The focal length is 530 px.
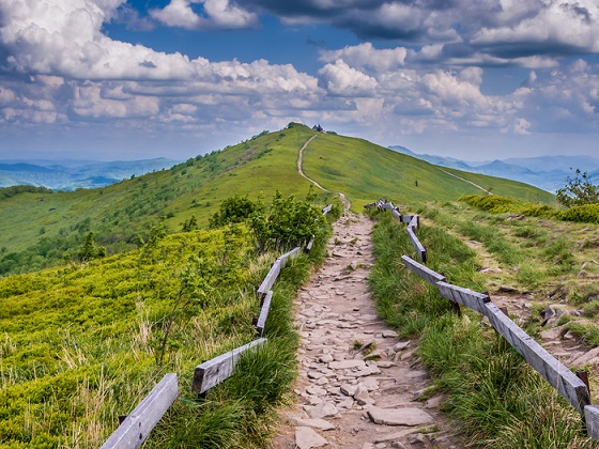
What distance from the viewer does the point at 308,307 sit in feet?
36.4

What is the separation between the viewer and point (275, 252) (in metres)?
14.5

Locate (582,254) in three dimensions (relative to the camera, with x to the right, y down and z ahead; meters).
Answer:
(6.62, 0.72, 11.78)

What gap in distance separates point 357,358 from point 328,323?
184cm

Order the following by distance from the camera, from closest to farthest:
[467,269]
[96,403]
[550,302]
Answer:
[96,403], [550,302], [467,269]

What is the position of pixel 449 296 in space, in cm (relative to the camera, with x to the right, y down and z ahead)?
(244, 118, 836)

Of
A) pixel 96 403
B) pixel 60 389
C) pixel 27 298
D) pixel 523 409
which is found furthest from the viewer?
pixel 27 298

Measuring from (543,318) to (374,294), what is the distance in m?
3.97

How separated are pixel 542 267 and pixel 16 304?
14.6 metres

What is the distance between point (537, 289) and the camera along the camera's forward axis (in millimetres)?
9735

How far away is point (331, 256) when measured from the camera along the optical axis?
1646 centimetres

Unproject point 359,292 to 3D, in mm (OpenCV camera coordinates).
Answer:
(1417, 1585, 12165)

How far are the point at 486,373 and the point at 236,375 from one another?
280 cm

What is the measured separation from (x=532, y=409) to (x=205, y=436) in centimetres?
305

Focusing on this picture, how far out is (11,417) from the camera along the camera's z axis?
20.5 feet

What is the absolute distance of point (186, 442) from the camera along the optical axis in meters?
4.92

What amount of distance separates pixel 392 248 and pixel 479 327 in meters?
6.95

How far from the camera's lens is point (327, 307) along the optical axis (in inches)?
436

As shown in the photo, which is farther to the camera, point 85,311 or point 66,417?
point 85,311

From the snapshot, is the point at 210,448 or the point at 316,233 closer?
the point at 210,448

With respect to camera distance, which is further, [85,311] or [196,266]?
[85,311]

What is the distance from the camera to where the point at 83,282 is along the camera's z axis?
17.8 m

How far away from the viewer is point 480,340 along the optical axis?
6.55 meters
